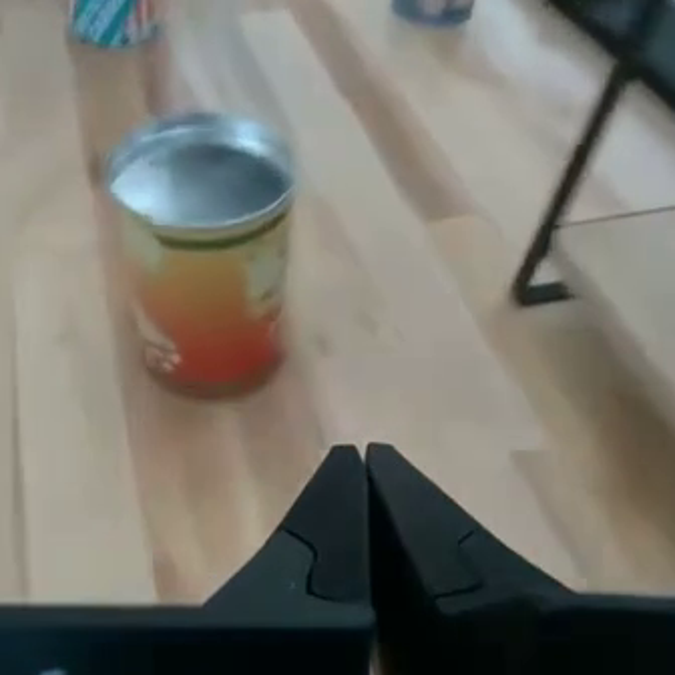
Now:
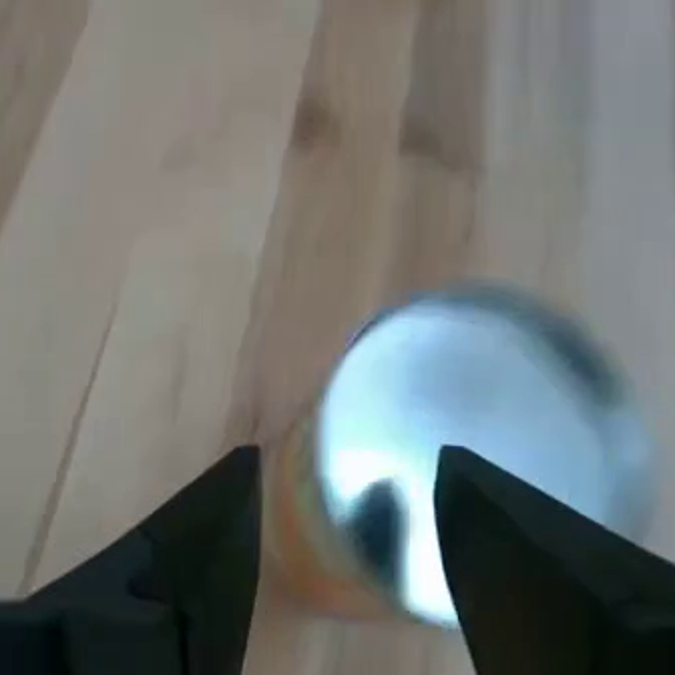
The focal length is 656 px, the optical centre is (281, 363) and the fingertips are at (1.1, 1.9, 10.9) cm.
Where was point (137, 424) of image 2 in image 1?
[53, 352]
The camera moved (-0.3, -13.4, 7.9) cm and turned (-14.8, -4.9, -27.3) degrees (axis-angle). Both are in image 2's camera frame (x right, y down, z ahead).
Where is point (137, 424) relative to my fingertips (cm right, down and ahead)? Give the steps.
Match in image 1: (53, 352)
Lens distortion: small
With the camera's turn undone = (53, 352) rotated by (14.8, 4.9, 27.3) degrees = (173, 91)
Parallax in y = 91 - 424 = -333 px
Pixels from centre = 91 - 363 = -272 px
Depth = (focal length * move down - pixels from centre * move ahead) / parallax = (656 * (-13.4) - (-272) * 7.9) / (-333) = (-8790.4 - (-2148.8)) / (-333) = -6641.6 / (-333) = 19.9 cm
Right of the camera = (x - centre x) * depth / focal length = (137 - 281) * 19.9 / 656 = -4.4 cm
Down from the camera = (y - centre y) * depth / focal length = (424 - 363) * 19.9 / 656 = 1.9 cm
From the fingertips = (right, down, depth) - fingertips = (-4.4, 1.9, 19.9) - (1.1, 1.9, 10.9) = (-5.5, 0.0, 9.0) cm
Is that point where the fingertips would close? no
